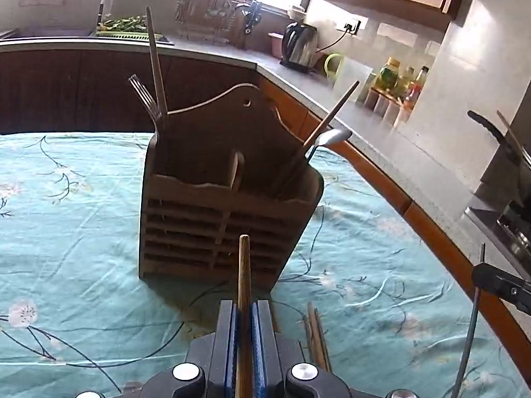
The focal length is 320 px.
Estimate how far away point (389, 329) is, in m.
0.36
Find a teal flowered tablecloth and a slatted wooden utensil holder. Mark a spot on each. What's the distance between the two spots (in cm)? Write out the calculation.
Teal flowered tablecloth: pixel (33, 236), depth ≈ 31.3 cm
Slatted wooden utensil holder: pixel (230, 215), depth ≈ 29.2 cm
Gap in the image plane ≈ 22.8 cm
Depth gap = 31.3 - 29.2 = 2.1 cm
Distance = √(gap in the image plane² + depth gap²) = √(22.8² + 2.1²) = 22.9 cm
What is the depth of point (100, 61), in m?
1.00
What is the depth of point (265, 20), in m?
1.57
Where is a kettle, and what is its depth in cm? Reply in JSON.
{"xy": [300, 44], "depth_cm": 137.3}
